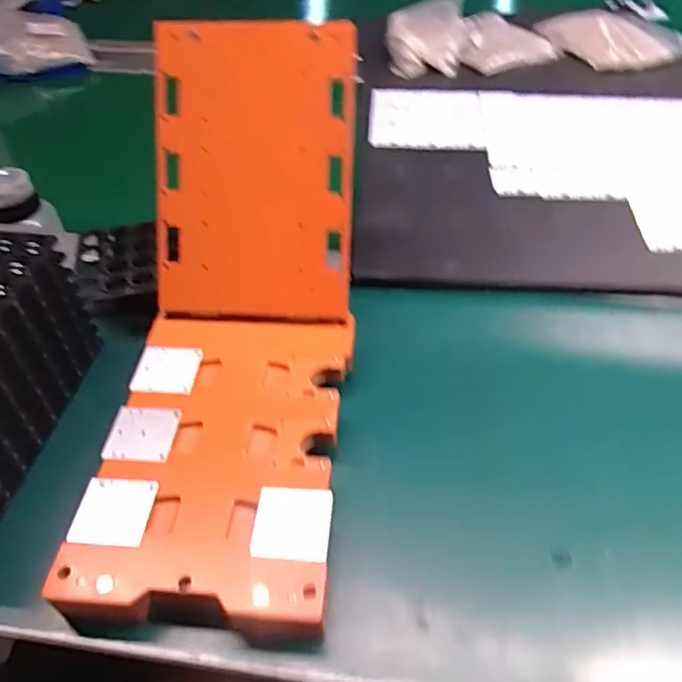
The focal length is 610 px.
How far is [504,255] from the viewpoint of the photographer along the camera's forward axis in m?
0.594

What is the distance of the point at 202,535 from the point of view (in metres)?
0.401

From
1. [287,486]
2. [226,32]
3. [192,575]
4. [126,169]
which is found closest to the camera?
[192,575]

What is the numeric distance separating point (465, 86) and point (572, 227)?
1.062ft

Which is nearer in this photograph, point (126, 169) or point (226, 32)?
point (226, 32)

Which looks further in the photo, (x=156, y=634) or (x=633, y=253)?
(x=633, y=253)

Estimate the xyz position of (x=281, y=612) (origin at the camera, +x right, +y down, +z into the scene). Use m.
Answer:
(-0.035, 0.158, 0.366)

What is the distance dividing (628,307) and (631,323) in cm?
1.6

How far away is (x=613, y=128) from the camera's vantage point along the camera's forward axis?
29.49 inches

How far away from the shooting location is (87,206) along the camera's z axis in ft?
3.124

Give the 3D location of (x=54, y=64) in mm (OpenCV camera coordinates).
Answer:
(-442, -427, 925)

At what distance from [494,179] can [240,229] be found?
31.5cm

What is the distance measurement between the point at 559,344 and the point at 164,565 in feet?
1.254

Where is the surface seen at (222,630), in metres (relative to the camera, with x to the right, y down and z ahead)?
(-0.074, 0.181, 0.394)

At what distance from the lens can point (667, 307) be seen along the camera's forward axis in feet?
1.826

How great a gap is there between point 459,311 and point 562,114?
377mm

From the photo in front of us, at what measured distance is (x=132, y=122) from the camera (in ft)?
3.012

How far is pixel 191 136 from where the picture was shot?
1.602 ft

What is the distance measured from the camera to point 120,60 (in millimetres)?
944

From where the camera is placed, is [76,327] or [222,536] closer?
[222,536]

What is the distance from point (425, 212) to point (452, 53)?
15.00 inches

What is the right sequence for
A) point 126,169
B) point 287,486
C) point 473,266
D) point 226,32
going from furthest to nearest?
point 126,169
point 473,266
point 226,32
point 287,486

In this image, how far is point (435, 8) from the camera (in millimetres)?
922
